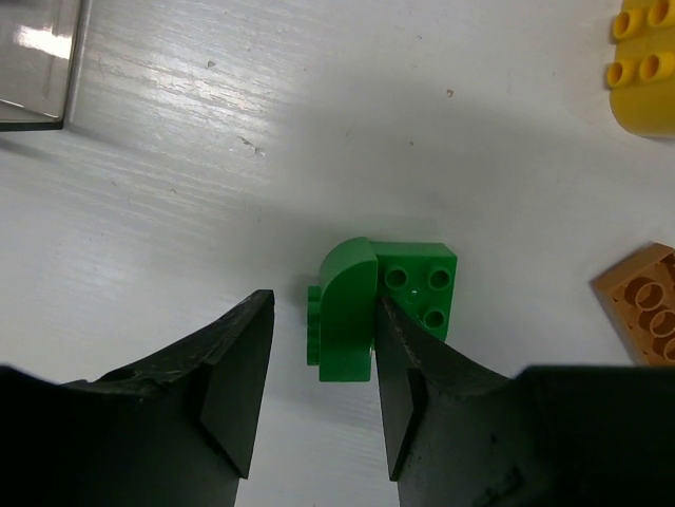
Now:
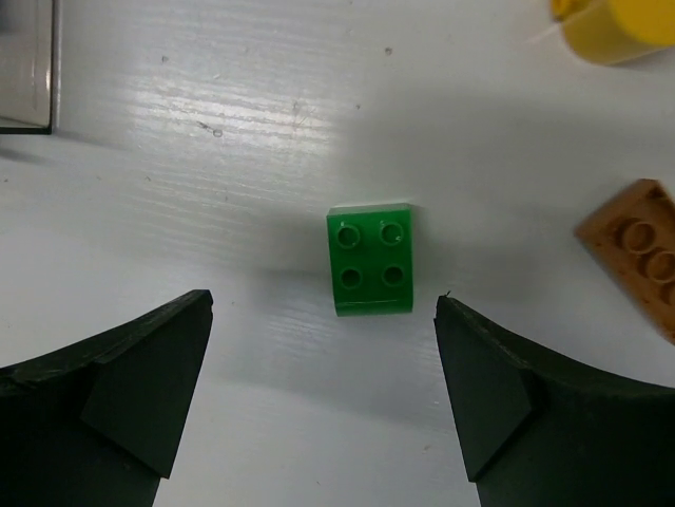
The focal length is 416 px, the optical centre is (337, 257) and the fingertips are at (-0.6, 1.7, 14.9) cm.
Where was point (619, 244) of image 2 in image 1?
[630, 300]
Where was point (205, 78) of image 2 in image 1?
[254, 92]
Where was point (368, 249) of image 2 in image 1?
[412, 291]
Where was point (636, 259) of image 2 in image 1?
[640, 313]
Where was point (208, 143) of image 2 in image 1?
[248, 160]
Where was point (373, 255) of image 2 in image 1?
[417, 296]
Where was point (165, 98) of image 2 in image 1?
[205, 107]
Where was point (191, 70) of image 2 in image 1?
[239, 80]
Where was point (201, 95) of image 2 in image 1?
[248, 109]
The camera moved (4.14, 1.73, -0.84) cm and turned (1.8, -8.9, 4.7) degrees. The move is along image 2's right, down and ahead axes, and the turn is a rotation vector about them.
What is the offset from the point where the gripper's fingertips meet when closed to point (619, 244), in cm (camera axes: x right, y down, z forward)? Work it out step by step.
In image 1: (630, 300)
Lens distortion: small
With the camera's turn undone = (630, 300) rotated by (-1.8, 8.9, -4.7) degrees = (744, 290)
Disparity in x = 744 - 619 = 125 px
Pixels from centre = 744 - 337 = 407 px
Depth = (focal length * move right - pixels from centre * move ahead) / disparity = (416 * 4.14 - 407 * (-0.84)) / 125 = (1722.24 - (-341.88)) / 125 = 2064.12 / 125 = 16.5 cm
Right of the camera ~ 11.4 cm
Down from the camera ~ -0.5 cm
From the fingertips = (right, down, depth) - fingertips = (11.4, -0.5, 16.5) - (-0.6, 1.7, 14.9) = (12.0, -2.2, 1.6) cm
Between the fingers? no
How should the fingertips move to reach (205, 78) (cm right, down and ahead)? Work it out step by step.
In image 1: (254, 92)
Lens distortion: small
With the camera's turn undone = (254, 92) rotated by (-1.8, 8.9, -4.7) degrees = (308, 115)
Disparity in x = 308 - 205 = 103 px
Pixels from centre = 308 - 337 = -29 px
Depth = (focal length * move right - pixels from centre * move ahead) / disparity = (416 * 4.14 - (-29) * (-0.84)) / 103 = (1722.24 - 24.36) / 103 = 1697.88 / 103 = 16.5 cm
Right of the camera = (x - centre x) * depth / focal length = (205 - 337) * 16.5 / 416 = -5.2 cm
Down from the camera = (y - centre y) * depth / focal length = (78 - 257) * 16.5 / 416 = -7.1 cm
From the fingertips = (right, down, depth) - fingertips = (-5.2, -7.1, 16.5) - (-0.6, 1.7, 14.9) = (-4.6, -8.8, 1.6) cm
Between the fingers? no
